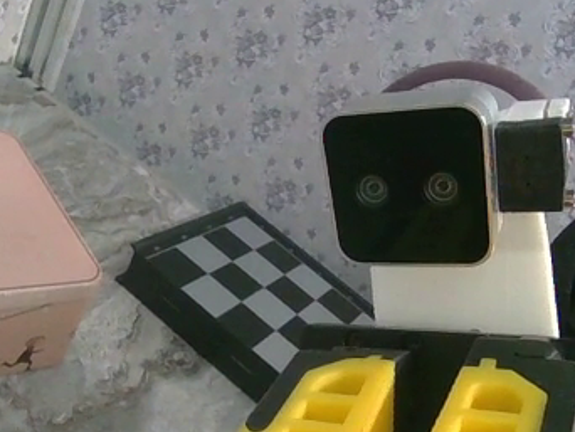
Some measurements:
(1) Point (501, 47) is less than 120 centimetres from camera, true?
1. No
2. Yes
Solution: 2.
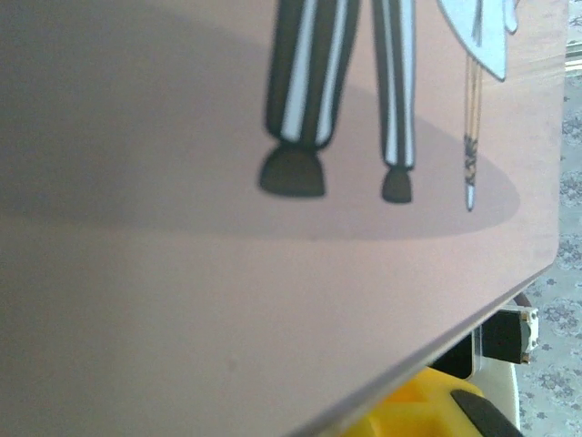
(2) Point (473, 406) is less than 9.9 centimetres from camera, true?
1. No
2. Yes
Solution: 2.
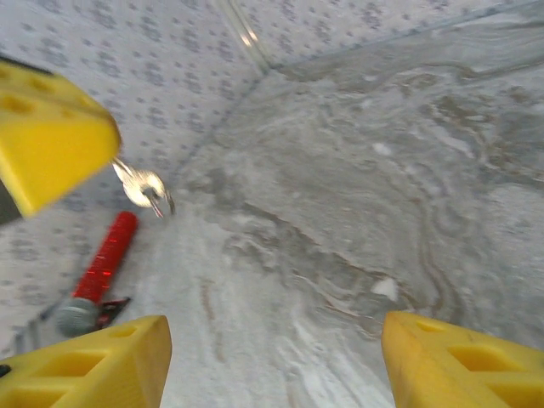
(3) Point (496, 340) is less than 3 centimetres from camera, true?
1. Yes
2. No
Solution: 2.
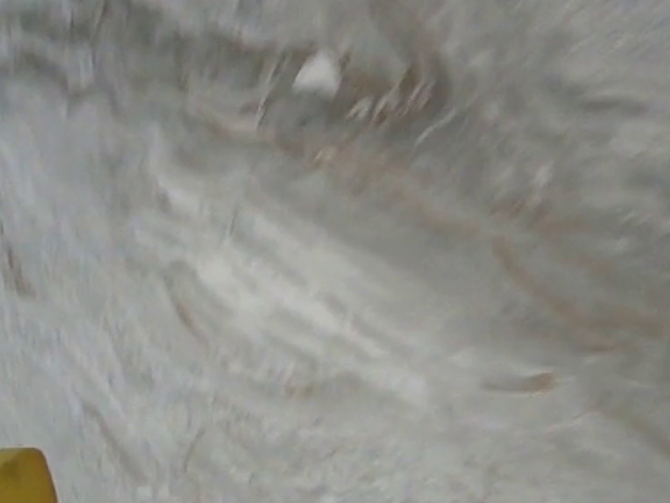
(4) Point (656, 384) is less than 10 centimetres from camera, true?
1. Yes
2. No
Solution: 2.
